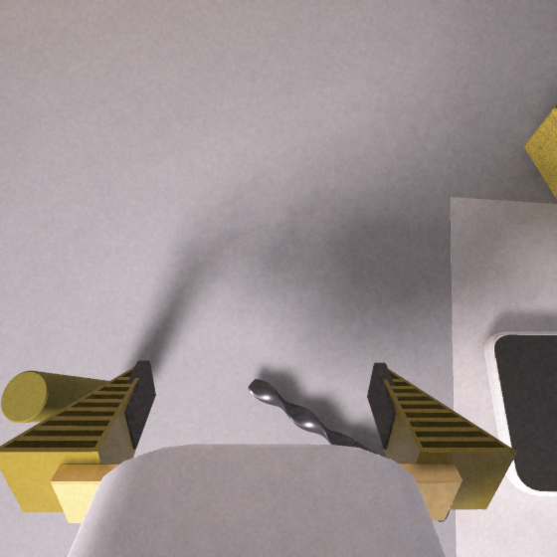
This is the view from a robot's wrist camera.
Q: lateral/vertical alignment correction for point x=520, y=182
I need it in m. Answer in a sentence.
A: In its own frame, the gripper should go toward point x=520, y=182 by 0.156 meters right and 0.057 meters up.
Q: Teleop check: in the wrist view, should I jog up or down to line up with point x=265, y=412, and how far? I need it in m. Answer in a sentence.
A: Looking through the wrist camera, the vertical separation between the gripper's forward line and point x=265, y=412 is 0.041 meters down.
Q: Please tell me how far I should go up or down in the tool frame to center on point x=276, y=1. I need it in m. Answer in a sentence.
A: According to the wrist camera, point x=276, y=1 sits relative to the claw's center line at 0.171 meters up.
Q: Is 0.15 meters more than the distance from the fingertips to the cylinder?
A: Yes
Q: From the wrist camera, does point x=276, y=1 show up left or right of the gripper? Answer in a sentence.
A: The side of the gripper that point x=276, y=1 is on is the right.
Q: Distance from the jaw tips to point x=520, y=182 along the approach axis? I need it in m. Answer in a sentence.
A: Counting only the direction the gripper points, point x=520, y=182 is ahead of the jaw tips by 0.102 meters.
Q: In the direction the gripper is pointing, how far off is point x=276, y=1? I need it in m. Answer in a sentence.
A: The fingertips would come level with point x=276, y=1 after a forward move of 0.255 meters.
